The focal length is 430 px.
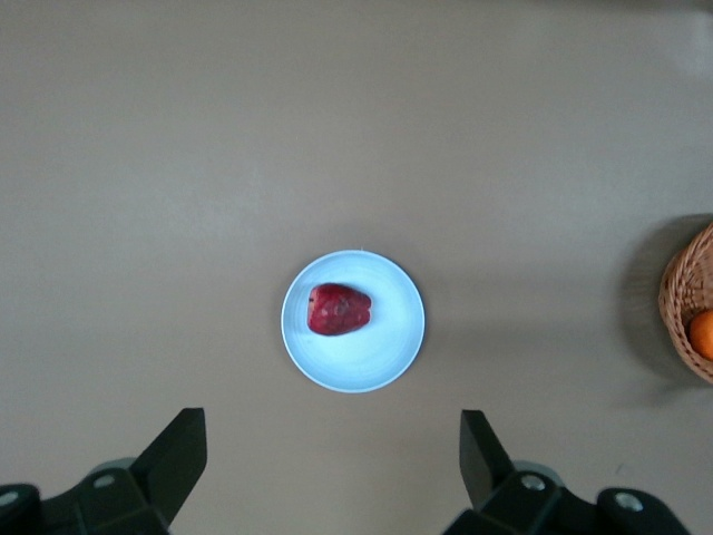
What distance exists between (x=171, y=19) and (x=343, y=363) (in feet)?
1.766

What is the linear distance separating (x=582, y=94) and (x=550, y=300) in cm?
29.3

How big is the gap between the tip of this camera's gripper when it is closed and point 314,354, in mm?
458

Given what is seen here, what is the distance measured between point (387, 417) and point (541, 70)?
0.539 metres

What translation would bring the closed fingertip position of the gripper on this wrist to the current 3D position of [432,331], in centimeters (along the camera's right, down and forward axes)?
(11.5, 2.3, 45.9)

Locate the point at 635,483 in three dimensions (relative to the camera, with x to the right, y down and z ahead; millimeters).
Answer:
(409, 312, 634)

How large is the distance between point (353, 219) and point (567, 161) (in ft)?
1.026

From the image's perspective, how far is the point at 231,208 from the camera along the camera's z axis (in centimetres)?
61.2

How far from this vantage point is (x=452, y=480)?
0.637 m

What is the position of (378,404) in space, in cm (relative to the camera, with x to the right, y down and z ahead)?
(2.7, 19.2, 63.1)

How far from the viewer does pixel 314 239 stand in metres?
0.615

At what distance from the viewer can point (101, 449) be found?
2.088 ft

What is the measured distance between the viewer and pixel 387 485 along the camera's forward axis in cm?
63.9

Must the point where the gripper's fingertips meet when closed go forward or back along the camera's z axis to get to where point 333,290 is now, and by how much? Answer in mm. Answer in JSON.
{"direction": "forward", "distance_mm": 401}

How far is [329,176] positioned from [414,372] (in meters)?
0.307

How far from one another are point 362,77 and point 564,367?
0.504 metres

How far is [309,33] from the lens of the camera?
595 millimetres

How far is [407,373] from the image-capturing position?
0.628 meters

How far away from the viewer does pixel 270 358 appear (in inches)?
24.67

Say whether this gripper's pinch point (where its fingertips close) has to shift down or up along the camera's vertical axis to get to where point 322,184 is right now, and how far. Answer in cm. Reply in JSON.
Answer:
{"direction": "up", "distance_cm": 18.6}

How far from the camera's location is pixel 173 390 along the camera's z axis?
2.067 feet

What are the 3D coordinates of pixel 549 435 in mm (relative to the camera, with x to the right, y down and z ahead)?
(280, 240, 632)
